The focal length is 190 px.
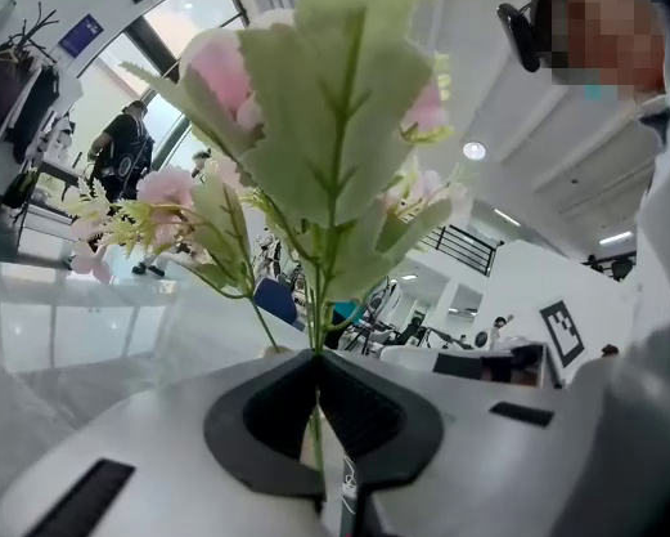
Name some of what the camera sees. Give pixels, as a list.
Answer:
- bouquet (328,93)

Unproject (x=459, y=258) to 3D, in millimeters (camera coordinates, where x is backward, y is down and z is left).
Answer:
(-4973, -244, -3455)

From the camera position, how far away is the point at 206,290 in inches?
29.62

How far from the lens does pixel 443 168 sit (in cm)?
500.0

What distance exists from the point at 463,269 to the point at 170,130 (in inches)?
272.18

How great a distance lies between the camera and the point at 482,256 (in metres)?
4.906

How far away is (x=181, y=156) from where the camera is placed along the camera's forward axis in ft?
8.377

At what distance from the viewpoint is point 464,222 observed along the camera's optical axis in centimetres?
500.8

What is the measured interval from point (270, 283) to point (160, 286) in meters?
0.838

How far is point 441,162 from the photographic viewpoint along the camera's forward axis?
4.986 m

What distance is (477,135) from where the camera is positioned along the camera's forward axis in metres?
4.301

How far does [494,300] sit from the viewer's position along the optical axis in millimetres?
4004

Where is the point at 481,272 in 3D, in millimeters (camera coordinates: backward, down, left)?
(-4828, 158, -4083)
